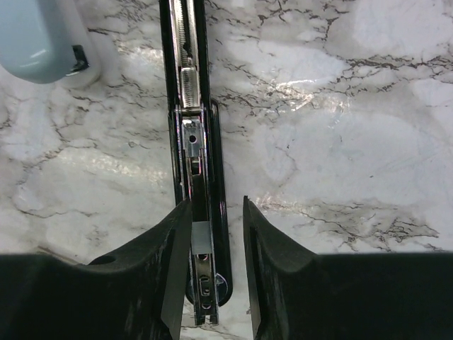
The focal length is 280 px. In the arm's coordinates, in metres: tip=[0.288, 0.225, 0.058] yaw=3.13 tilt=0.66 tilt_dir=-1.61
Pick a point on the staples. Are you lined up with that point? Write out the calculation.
Staples: at (202, 237)
Going straight down, the gripper lands at: (217, 196)
Offset right in the image ≈ -0.010 m
Offset up in the image ≈ -0.023 m
Image right, in the arm's axes = (cos(yaw), sin(yaw)) = (cos(3.13), sin(3.13)) = (-1.000, 0.012)
Image up, in the arm's axes = (-sin(yaw), cos(yaw)) = (-0.012, -1.000)
Move = offset right * image right + offset up * image up = -0.010 * (-1.000, 0.012) + (-0.023) * (-0.012, -1.000) = (0.010, 0.023) m
New position = tip + move = (0.288, 0.225) + (0.010, 0.023) = (0.298, 0.248) m
Distance to move = sqrt(0.010^2 + 0.023^2) = 0.025 m
Lined up (within 0.02 m)? 0.025 >= 0.02, so no
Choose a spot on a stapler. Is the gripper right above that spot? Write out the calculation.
Stapler: at (35, 36)
Going straight down, the gripper lands at: (217, 196)
Offset right in the image ≈ -0.077 m
Offset up in the image ≈ 0.083 m
Image right, in the arm's axes = (cos(yaw), sin(yaw)) = (cos(3.13), sin(3.13)) = (-1.000, 0.012)
Image up, in the arm's axes = (-sin(yaw), cos(yaw)) = (-0.012, -1.000)
Move = offset right * image right + offset up * image up = -0.077 * (-1.000, 0.012) + 0.083 * (-0.012, -1.000) = (0.076, -0.084) m
New position = tip + move = (0.288, 0.225) + (0.076, -0.084) = (0.364, 0.141) m
Distance to move = sqrt(0.076^2 + (-0.084)^2) = 0.113 m
Lined up (within 0.02 m)? 0.113 >= 0.02, so no
